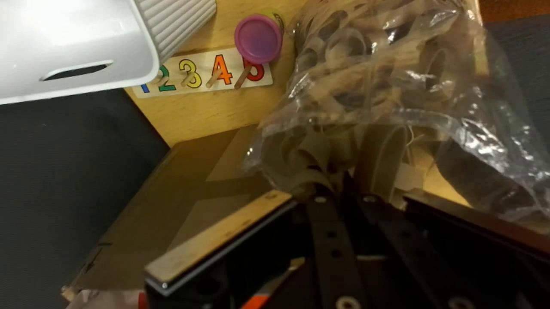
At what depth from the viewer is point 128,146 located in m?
0.53

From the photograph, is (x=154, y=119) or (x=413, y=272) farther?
(x=154, y=119)

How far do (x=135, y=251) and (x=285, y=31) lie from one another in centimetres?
29.4

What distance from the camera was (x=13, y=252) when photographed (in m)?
0.39

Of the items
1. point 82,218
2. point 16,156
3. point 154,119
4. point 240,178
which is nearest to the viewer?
point 240,178

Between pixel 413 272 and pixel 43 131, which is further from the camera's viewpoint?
pixel 43 131

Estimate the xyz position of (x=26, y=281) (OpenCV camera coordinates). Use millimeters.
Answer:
(-311, 159, 396)

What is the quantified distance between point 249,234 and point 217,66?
34.3 centimetres

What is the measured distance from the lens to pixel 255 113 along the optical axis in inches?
17.64

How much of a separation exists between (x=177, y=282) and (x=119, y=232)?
0.33 metres

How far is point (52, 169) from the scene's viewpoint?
43.3 cm

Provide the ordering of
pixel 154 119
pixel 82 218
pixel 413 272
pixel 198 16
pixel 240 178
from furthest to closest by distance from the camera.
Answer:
1. pixel 154 119
2. pixel 82 218
3. pixel 240 178
4. pixel 198 16
5. pixel 413 272

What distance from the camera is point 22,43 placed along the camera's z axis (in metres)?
0.44

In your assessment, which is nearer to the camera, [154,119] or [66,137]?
[66,137]

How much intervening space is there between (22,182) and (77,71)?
0.545ft

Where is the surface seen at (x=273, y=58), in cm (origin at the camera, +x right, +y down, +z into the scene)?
(-0.1, -10.4, 33.7)

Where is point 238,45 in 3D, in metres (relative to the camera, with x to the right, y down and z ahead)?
(-0.038, -0.117, 0.338)

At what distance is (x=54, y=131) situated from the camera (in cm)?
44.4

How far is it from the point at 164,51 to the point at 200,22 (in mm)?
83

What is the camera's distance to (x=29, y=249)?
1.317 ft

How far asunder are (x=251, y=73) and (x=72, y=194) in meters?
0.31

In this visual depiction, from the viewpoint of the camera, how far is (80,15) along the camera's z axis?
0.43 metres

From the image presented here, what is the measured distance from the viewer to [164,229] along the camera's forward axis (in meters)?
0.34
